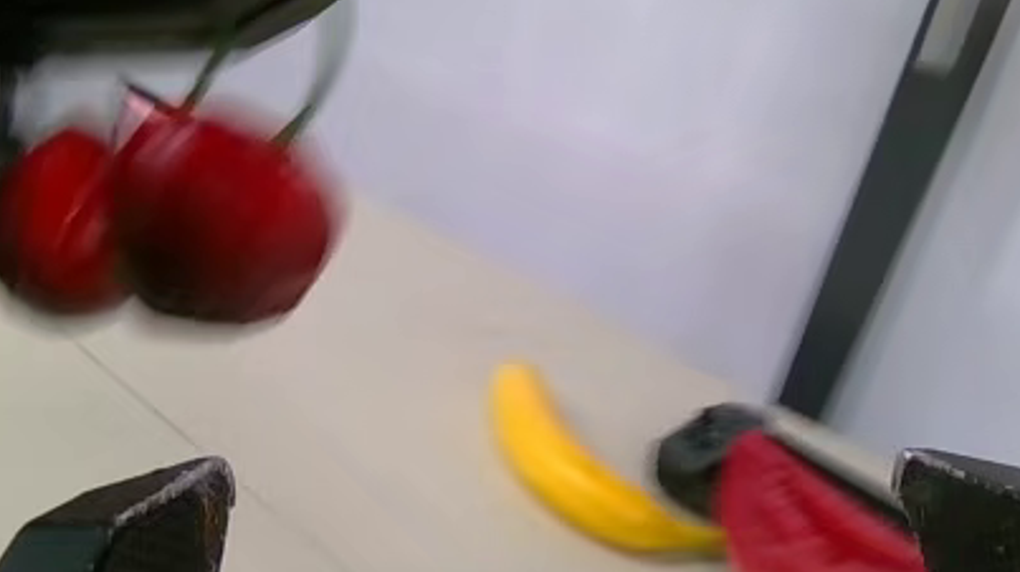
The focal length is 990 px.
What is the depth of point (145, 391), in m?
0.499
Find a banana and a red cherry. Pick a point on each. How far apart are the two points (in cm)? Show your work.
Banana: at (616, 512), depth ≈ 48.0 cm
Red cherry: at (41, 226), depth ≈ 13.4 cm
Offset across the image ≈ 14.7 cm
Depth offset = 48.0 - 13.4 = 34.6 cm
Total distance = sqrt(offset across the image^2 + depth offset^2) = sqrt(14.7^2 + 34.6^2) = 37.6 cm
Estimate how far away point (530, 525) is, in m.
0.479
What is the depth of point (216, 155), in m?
0.124
